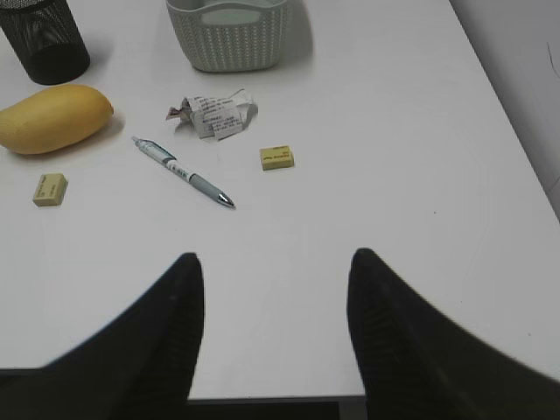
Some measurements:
Robot: what's my move to the basket seen at (222, 35) in my own frame, on all axes? Answer in a sentence. That's 5.4 centimeters to the left, 3.5 centimeters up and 42.0 centimeters forward.
is the gripper right of the eraser seen at (51, 188)
Write 1 for yes and 0 for no. 1
How far in front of the tool tip does the eraser seen at (51, 188) sit along the tool axis, ignoring sideways offset? Tell me briefly. That'd be 29.2 centimeters.
Still short of the pen seen at (152, 149) after the jaws advance 54 centimeters straight ahead? Write 1 for yes and 0 for no. 0
Left or right: where is the pen seen at (152, 149) relative to the jaws? Tell me briefly. Left.
